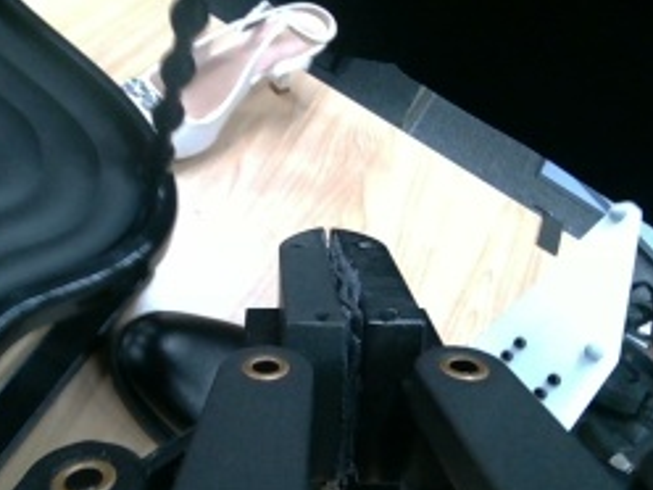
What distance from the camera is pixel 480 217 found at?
1.796ft

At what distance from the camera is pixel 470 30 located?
1280mm

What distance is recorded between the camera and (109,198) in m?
0.283

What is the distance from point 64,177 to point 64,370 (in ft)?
0.387

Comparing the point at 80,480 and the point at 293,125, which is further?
the point at 293,125

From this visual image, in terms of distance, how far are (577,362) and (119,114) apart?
0.242 m

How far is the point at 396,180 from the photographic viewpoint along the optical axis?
53.4cm

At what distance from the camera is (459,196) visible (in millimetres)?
554

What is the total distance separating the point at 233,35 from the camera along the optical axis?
18.62 inches

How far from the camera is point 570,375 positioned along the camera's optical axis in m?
0.203

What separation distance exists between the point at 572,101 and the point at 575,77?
2.12 inches

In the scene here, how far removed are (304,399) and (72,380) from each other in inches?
12.11

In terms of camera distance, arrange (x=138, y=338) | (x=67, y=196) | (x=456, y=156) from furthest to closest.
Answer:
(x=456, y=156), (x=138, y=338), (x=67, y=196)

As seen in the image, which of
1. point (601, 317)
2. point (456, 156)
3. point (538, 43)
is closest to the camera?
point (601, 317)

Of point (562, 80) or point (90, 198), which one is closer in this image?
point (90, 198)

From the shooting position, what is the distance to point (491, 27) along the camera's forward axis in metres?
1.260

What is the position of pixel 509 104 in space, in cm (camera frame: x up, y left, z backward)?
(32.1, -41.4, -136.3)

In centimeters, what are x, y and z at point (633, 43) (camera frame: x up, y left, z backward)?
(39.0, -59.1, -118.2)

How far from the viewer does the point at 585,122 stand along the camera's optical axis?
1.324 metres

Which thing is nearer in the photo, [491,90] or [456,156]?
[491,90]

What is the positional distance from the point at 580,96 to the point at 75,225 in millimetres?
1255

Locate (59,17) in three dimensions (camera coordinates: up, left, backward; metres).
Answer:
(0.204, 0.239, -0.494)
